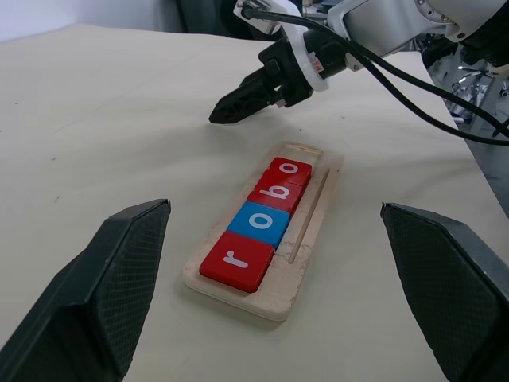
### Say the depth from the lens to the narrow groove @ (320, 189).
Roughly 9.9 in

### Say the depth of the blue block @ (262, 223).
Roughly 8.1 in

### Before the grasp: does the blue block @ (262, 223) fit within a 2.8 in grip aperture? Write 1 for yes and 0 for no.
1

